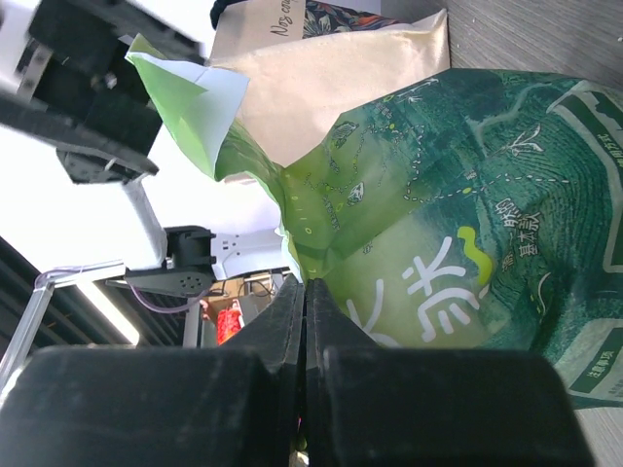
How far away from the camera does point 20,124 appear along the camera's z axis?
0.846 ft

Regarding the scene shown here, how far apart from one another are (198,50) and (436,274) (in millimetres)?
215

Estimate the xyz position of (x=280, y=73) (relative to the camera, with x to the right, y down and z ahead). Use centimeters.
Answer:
(-3.6, -17.9, 42.5)

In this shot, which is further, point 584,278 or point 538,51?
point 538,51

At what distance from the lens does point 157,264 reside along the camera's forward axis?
55.3 centimetres

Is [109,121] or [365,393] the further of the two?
[109,121]

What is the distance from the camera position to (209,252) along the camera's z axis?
0.59 metres

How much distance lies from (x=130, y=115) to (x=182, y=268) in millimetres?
311

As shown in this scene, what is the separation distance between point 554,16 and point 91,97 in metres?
0.33

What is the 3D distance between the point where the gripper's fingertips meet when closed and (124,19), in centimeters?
23.5

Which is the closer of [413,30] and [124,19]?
[124,19]

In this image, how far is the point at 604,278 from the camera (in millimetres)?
126

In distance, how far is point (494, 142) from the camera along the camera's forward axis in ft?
0.51

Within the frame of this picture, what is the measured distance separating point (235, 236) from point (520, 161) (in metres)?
0.51

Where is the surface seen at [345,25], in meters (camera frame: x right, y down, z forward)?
(0.042, -0.273, 0.498)

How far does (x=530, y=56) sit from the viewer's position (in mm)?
272

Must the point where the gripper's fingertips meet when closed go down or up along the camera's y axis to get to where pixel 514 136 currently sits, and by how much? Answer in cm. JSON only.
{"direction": "up", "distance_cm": 5.7}

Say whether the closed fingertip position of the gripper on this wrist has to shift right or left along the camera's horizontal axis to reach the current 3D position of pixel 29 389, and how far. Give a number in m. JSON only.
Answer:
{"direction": "left", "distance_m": 0.021}

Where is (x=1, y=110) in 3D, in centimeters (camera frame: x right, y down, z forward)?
(-20.8, -8.2, 25.2)

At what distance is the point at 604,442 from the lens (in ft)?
0.89

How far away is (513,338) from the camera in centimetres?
13.1

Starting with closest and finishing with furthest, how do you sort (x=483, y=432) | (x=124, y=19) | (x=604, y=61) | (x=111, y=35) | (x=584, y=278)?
(x=483, y=432) → (x=584, y=278) → (x=604, y=61) → (x=124, y=19) → (x=111, y=35)

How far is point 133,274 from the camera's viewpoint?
54.9 cm

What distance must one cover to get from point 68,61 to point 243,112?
19.4 cm

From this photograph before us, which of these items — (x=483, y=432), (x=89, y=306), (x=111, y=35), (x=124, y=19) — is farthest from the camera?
(x=89, y=306)

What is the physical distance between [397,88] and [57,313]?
2722 millimetres

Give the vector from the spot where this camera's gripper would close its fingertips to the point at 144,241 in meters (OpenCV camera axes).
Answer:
(-0.226, -0.006, 0.366)
